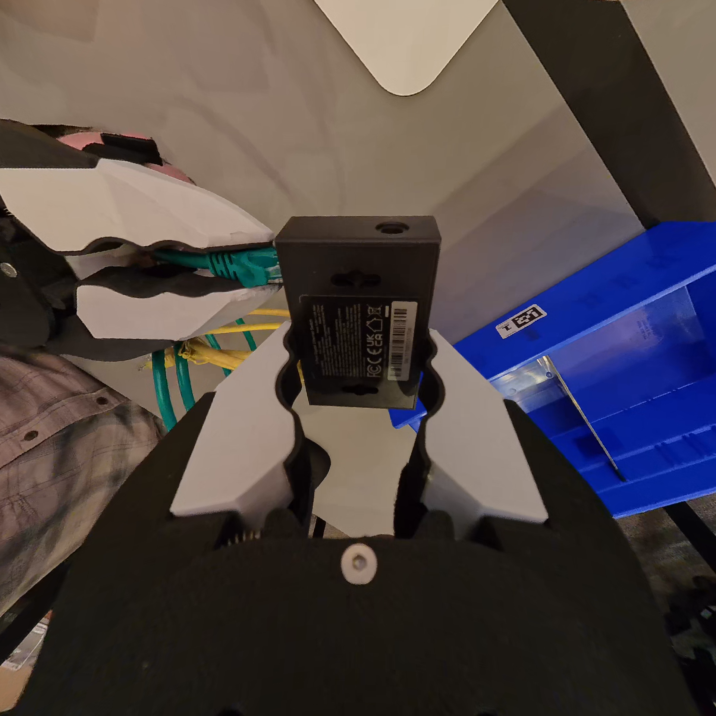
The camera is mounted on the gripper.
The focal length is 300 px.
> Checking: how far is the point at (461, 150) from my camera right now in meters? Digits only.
0.245
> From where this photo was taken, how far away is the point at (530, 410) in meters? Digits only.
0.364
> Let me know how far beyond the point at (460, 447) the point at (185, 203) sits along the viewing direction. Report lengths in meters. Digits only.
0.026
